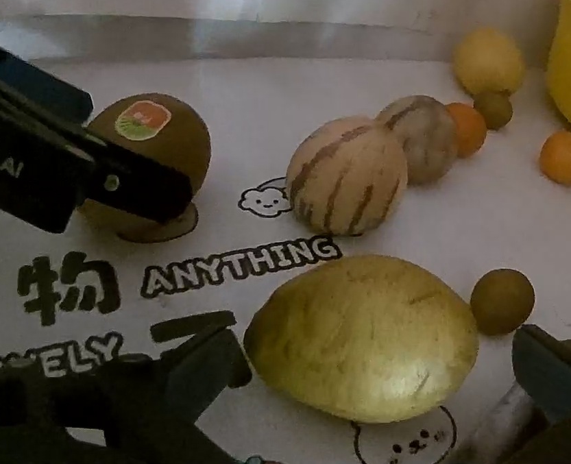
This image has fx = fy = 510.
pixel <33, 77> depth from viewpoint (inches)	8.2
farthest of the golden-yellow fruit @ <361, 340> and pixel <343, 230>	pixel <343, 230>
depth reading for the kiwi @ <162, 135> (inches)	7.4
